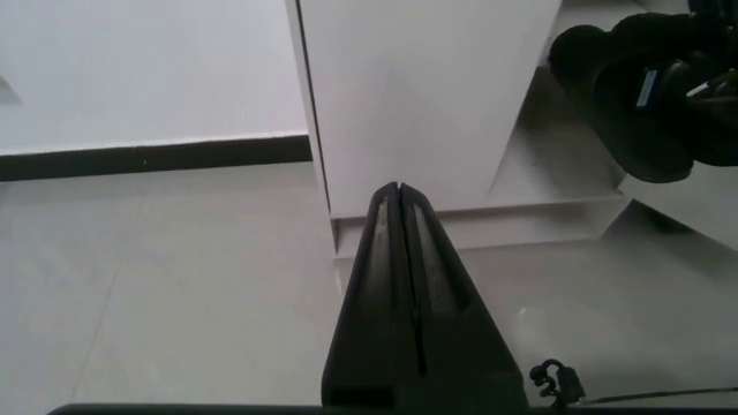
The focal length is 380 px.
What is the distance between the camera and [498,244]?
1.950ft

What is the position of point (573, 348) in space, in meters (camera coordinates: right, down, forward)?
(0.283, 0.184, 0.511)

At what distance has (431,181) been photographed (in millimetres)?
446

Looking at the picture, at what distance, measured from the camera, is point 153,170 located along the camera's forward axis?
2.172 ft

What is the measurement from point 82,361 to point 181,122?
371 mm

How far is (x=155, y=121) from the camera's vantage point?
604mm

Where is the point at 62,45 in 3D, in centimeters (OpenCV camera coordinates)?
(-41.0, -22.8, 50.5)

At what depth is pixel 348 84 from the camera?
333mm

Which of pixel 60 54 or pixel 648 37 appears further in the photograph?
pixel 60 54

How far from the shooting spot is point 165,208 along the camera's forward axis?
24.89 inches

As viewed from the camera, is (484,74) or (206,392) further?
(206,392)

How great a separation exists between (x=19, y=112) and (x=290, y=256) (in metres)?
0.469

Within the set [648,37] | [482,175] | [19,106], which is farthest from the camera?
[19,106]

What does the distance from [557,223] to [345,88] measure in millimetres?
445

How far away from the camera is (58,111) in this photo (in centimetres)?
57.6

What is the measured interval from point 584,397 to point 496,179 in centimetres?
29.8

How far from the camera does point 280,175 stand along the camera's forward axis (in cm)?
66.8

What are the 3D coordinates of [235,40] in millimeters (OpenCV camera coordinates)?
(-181, -239, 518)

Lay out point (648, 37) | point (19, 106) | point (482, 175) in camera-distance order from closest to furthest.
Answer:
point (648, 37) < point (482, 175) < point (19, 106)

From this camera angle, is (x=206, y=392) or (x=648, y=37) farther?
(x=206, y=392)

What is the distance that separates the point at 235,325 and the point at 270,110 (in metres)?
0.335

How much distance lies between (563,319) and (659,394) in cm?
13.9

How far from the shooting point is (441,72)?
333mm
